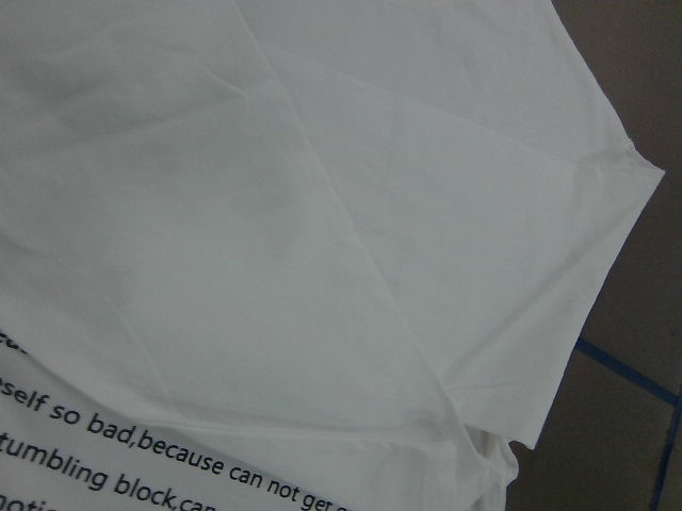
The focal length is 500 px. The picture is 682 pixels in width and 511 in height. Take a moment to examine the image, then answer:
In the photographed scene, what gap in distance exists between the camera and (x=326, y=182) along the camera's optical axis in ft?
0.938

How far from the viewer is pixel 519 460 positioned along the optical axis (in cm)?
34.9

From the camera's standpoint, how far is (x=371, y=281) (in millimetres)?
296

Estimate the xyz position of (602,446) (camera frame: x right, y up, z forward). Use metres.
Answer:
(0.203, -0.146, 0.384)

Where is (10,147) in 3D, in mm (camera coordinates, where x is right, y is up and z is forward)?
(-148, 50, 221)

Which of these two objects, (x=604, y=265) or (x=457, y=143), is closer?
(x=457, y=143)

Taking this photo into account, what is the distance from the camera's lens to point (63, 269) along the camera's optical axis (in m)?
0.228

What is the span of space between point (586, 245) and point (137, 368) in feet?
1.011

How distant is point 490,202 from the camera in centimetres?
33.6

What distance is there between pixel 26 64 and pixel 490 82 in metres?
0.274

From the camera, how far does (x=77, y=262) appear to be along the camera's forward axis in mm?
231

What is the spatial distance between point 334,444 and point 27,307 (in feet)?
0.560

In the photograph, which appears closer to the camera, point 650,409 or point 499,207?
point 499,207

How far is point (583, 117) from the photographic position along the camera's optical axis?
1.243 feet

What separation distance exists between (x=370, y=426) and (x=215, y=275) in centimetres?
12.6

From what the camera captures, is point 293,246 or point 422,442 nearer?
point 293,246

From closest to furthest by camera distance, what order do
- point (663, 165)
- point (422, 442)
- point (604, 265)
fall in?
point (422, 442), point (604, 265), point (663, 165)

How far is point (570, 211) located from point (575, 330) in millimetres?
88

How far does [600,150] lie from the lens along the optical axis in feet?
1.256

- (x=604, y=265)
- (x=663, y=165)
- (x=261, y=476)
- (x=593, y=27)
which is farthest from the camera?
(x=663, y=165)

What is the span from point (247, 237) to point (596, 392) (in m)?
0.296

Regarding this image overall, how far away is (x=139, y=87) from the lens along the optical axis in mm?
245

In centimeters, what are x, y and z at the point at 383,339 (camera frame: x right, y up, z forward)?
(2.5, -4.8, 29.7)
